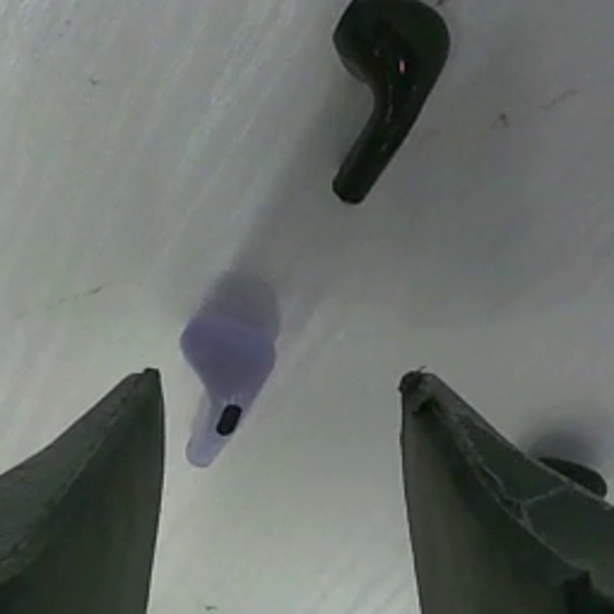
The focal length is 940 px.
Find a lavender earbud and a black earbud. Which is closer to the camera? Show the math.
Lavender earbud: at (232, 335), depth ≈ 16.1 cm
Black earbud: at (393, 39), depth ≈ 13.1 cm
Depths: 13.1 < 16.1
Closer to the camera: black earbud
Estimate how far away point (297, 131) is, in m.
0.147
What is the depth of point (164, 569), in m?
0.191
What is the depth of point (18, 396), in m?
0.172
